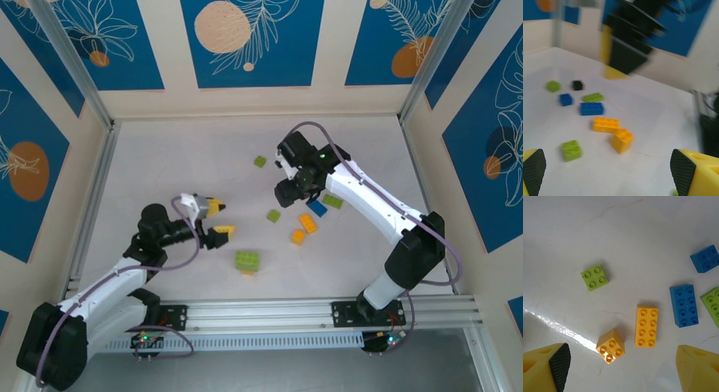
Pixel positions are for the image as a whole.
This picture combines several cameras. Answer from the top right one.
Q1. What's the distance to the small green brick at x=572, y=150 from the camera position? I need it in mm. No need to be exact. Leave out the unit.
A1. 303

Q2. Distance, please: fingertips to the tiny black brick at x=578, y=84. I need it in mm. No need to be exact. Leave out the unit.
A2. 435

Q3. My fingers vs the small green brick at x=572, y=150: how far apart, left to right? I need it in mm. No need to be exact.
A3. left: 66

